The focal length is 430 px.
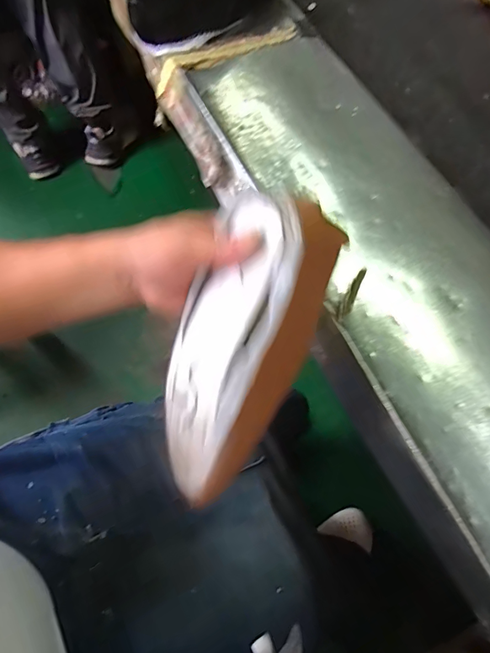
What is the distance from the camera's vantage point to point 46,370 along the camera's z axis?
3.631 feet

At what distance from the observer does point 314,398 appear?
3.357ft

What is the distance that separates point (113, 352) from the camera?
1.148 metres

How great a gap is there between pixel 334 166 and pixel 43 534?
0.519m

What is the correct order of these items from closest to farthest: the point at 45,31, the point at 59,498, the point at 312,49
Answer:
the point at 59,498 → the point at 312,49 → the point at 45,31

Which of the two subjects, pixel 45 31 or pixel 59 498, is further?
pixel 45 31

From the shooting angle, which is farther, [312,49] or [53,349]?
[53,349]

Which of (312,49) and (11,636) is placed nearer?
(11,636)

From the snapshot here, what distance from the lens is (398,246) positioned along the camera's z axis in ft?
1.518

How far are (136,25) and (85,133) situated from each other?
2.728 feet

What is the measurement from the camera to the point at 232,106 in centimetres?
56.3

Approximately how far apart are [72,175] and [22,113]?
0.233 meters

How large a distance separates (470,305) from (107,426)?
43.0 centimetres

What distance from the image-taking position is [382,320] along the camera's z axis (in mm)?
427

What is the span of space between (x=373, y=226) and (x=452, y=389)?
0.192 meters

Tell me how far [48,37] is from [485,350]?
129.6 centimetres

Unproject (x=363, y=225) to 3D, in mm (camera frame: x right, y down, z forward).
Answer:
(131, -112, 473)

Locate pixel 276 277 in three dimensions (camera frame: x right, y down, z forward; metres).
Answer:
(0.020, -0.032, 0.277)

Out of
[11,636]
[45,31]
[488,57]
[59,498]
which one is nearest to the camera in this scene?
[11,636]

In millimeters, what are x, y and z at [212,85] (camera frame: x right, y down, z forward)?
(-45, -329, 581)

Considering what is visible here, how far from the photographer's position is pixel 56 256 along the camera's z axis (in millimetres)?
335

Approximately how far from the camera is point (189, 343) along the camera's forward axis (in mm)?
340

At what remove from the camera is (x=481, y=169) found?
0.587 metres
